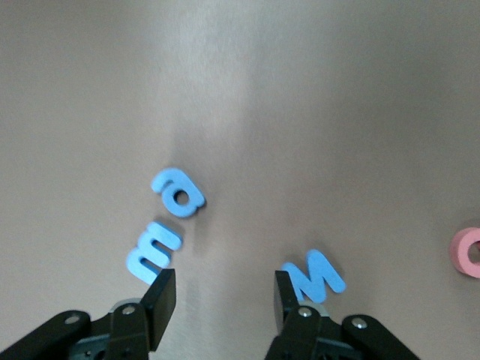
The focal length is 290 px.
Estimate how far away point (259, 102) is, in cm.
19.7
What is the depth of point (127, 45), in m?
0.20
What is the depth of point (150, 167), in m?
0.20
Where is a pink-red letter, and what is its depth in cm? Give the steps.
Pixel: (466, 251)
Opposite edges: (464, 229), (464, 274)
Size in pixels = 274 - 229 = 45 px
Real size: about 2.9 cm
Depth = focal length * real size / size in pixels = 290 * 2.9 / 45 = 18.7 cm
